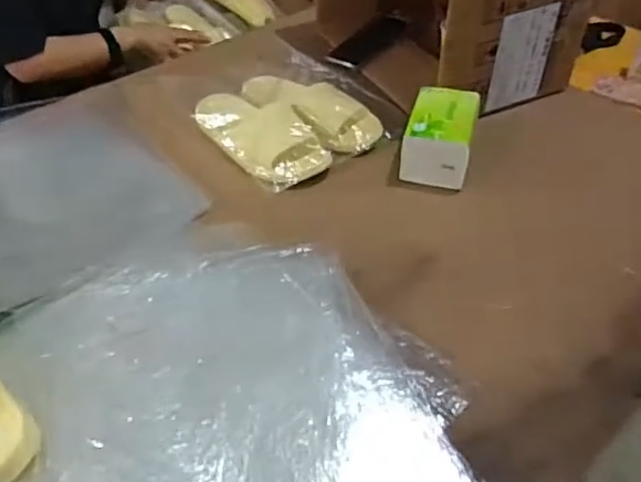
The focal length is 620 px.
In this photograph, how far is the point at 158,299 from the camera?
2.197 feet

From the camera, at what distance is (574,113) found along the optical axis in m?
1.00

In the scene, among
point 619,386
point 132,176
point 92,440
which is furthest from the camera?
point 132,176

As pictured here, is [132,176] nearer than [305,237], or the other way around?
[305,237]

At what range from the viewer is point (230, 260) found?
72.4cm

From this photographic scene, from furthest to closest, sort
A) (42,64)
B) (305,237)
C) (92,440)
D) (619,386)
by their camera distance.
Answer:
1. (42,64)
2. (305,237)
3. (619,386)
4. (92,440)

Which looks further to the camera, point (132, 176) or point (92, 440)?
point (132, 176)

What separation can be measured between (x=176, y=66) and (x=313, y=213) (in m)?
0.43

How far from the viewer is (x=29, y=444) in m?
0.54

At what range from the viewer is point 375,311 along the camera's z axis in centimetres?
69.9

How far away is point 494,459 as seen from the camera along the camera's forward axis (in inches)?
23.02

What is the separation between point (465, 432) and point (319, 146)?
433 mm

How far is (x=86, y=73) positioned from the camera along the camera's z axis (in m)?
1.09

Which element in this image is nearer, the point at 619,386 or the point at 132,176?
the point at 619,386

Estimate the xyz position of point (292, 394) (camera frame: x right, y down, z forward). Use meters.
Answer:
(-0.027, 0.149, 0.601)

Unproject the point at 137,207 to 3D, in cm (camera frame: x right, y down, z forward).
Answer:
(-23.3, -4.3, 78.8)

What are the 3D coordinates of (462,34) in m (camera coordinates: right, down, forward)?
(0.190, -0.276, 0.828)

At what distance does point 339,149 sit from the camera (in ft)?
2.85

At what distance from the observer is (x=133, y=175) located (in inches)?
32.69

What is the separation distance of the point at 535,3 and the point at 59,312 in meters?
0.72

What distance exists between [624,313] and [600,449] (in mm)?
169

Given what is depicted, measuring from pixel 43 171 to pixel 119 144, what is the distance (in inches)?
4.41

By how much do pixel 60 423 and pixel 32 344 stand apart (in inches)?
4.30
